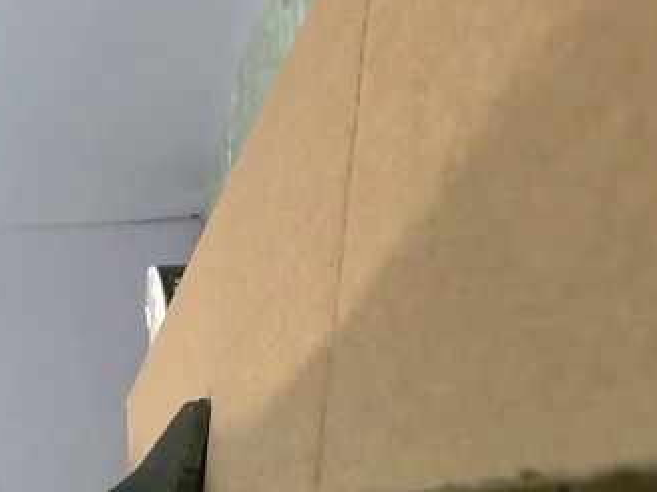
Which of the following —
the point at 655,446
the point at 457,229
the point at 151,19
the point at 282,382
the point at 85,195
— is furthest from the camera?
the point at 85,195

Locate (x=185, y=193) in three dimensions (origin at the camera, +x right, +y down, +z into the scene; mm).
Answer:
(-172, -62, 952)

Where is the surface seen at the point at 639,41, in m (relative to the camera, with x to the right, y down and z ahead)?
(0.020, -0.013, 0.054)

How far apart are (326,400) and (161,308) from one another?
0.588m

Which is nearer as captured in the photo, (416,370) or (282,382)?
(416,370)

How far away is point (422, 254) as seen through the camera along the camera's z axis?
0.073 m

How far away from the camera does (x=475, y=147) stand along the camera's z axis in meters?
0.069

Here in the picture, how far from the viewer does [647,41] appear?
0.053m

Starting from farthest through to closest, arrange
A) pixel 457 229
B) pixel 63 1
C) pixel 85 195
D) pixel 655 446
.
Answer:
pixel 85 195 > pixel 63 1 > pixel 457 229 > pixel 655 446

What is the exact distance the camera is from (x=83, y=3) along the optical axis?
69.1cm

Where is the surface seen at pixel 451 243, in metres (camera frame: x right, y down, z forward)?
(0.010, 0.000, 0.069)

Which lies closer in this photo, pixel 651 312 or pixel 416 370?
pixel 651 312

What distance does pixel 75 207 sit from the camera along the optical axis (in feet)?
3.018

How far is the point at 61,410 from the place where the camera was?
80.5 cm

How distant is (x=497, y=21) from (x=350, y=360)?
0.114 ft

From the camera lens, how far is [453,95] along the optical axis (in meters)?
0.075

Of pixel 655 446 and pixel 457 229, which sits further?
pixel 457 229

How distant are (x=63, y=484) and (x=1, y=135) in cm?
36.3

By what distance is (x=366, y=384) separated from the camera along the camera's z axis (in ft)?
0.253

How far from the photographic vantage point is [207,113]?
33.55 inches

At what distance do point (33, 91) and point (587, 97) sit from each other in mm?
775

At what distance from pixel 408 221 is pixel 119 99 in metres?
0.769

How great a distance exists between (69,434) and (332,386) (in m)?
0.779
